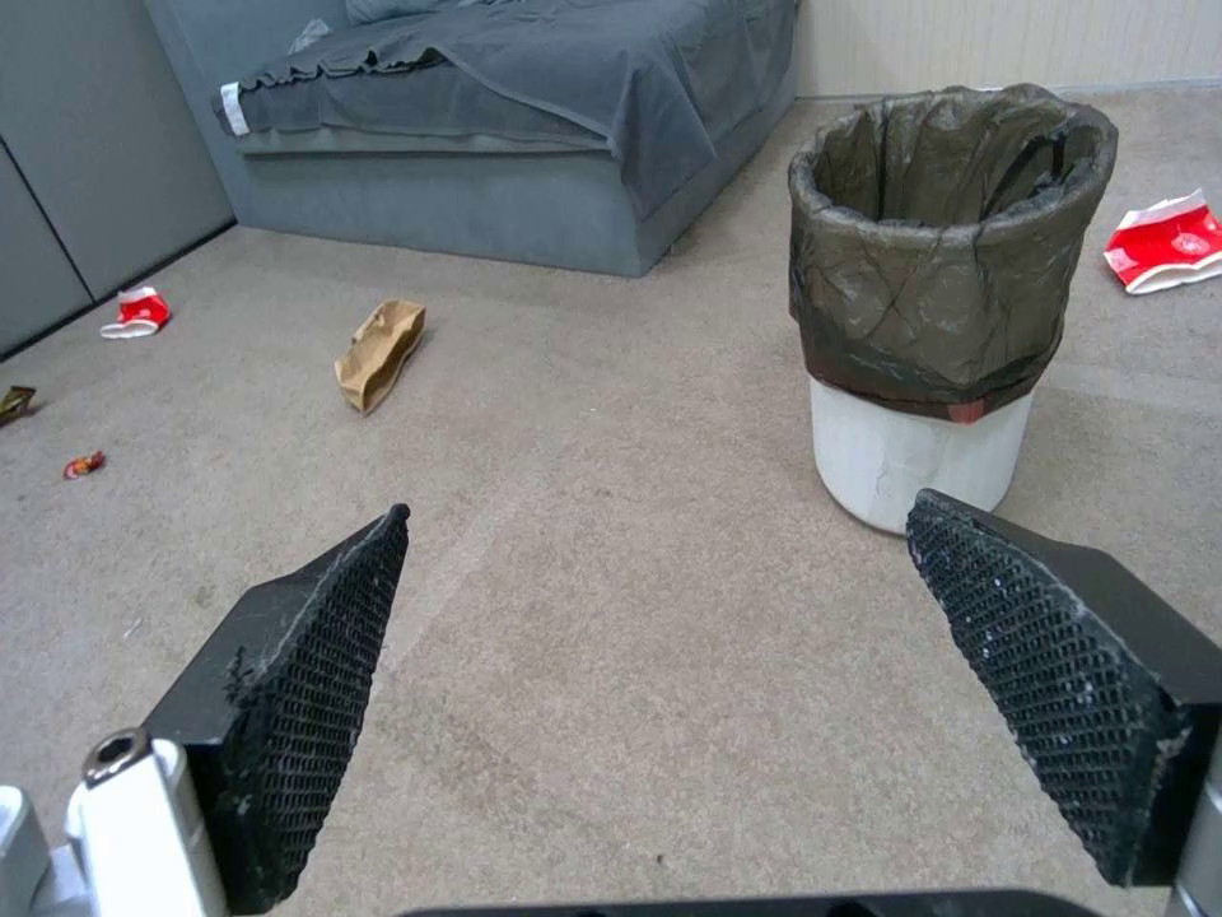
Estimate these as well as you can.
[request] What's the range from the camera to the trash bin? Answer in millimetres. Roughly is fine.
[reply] 585 mm.
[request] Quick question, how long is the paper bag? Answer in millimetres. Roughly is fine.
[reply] 189 mm.
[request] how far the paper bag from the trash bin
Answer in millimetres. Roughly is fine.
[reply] 854 mm.
